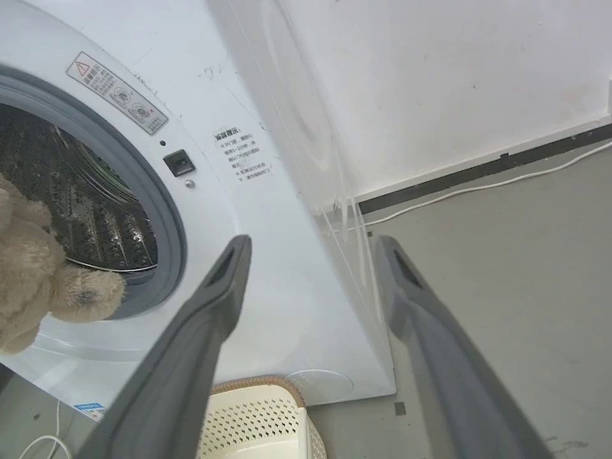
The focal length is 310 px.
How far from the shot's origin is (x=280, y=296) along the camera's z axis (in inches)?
14.20

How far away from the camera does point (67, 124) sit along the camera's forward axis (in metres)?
0.265

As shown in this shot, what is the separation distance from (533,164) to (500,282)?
0.388 metres

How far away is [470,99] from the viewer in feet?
2.351

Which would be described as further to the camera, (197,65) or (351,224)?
(351,224)

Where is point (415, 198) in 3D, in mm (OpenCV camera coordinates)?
(307, -88, 878)

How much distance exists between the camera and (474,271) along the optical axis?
63.6 centimetres

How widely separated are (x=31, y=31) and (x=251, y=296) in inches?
12.00

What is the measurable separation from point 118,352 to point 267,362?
0.782 feet

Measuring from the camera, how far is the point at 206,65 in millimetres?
219

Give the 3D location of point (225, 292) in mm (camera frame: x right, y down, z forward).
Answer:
(-22, 17, 84)

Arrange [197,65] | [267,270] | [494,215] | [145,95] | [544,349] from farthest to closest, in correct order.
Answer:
[494,215] > [544,349] > [267,270] > [145,95] > [197,65]

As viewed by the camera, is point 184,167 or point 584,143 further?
point 584,143

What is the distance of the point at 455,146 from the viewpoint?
78.6 centimetres

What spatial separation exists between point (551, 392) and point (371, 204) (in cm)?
57.9

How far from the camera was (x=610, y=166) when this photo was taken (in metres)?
0.689

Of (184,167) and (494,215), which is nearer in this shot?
(184,167)

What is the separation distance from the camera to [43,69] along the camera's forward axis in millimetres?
243

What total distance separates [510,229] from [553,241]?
0.268ft

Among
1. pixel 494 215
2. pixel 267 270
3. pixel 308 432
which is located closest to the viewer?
pixel 267 270

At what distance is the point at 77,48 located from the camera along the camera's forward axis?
231mm

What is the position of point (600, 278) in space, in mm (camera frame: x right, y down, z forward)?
(509, 86, 523)

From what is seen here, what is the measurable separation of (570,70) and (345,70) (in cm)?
50.6
